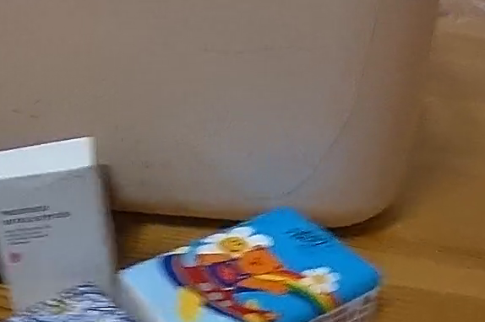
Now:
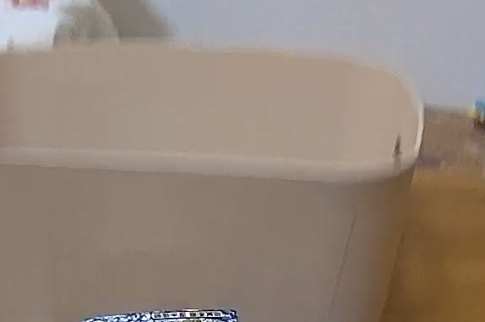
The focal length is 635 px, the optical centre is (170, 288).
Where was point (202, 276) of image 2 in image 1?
[183, 64]
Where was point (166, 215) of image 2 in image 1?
out of view
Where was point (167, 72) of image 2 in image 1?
out of view
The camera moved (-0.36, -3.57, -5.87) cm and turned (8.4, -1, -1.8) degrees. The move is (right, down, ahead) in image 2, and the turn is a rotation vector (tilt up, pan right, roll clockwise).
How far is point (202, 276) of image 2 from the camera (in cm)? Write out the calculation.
Match in image 1: (183, 64)
Lens distortion: too large to triangulate
Depth ≈ 25.1 cm
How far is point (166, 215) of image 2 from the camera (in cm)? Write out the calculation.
Match in image 1: out of view, so can't triangulate
Depth ≈ 23.7 cm
